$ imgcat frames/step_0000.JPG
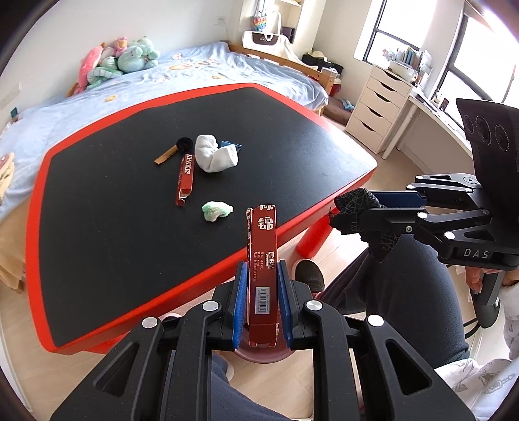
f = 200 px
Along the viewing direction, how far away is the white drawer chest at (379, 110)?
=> Roughly 113.6 cm
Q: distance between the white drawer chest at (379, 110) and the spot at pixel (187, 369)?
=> Roughly 165.7 cm
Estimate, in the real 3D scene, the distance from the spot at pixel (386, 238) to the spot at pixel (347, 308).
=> Roughly 31.5 cm
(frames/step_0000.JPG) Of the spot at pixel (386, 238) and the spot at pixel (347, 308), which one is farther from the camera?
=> The spot at pixel (347, 308)
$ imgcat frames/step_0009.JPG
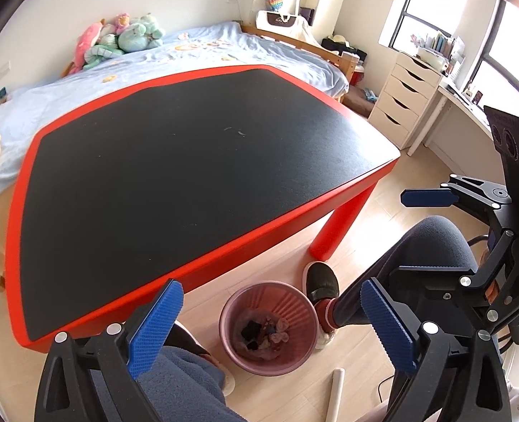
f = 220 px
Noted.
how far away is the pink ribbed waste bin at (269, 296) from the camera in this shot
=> Roughly 50.9 cm
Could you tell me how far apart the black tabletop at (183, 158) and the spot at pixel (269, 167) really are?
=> Roughly 11.7 cm
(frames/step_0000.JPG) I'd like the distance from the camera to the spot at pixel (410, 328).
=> Roughly 18.9 cm
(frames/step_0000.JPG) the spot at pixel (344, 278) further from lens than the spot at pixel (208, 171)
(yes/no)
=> Yes
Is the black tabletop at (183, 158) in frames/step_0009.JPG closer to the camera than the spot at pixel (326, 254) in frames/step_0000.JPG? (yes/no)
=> Yes
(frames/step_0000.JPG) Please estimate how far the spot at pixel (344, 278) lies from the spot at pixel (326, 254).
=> Roughly 39.3 cm
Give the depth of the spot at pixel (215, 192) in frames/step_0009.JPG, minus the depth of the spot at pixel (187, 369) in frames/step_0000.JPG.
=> 20.8 cm
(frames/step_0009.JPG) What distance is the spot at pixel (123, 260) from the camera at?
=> Roughly 18.7 cm
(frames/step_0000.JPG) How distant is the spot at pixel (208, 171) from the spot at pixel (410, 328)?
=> Roughly 37.2 cm
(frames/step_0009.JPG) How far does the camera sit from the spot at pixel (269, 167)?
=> Roughly 28.9 cm
